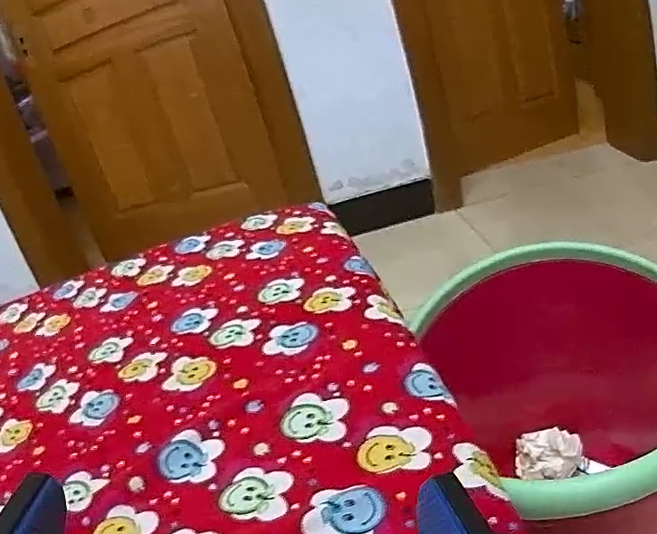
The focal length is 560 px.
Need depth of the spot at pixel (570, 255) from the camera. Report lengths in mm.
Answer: It's about 425 millimeters away.
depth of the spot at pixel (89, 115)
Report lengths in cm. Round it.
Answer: It's about 181 centimeters away.
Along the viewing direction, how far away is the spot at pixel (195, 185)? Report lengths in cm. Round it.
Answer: Estimated at 192 centimeters.
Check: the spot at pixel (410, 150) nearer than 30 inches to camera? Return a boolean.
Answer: false
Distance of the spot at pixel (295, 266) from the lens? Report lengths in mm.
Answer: Somewhere near 477 millimeters.
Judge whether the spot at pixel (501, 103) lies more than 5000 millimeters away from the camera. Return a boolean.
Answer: false
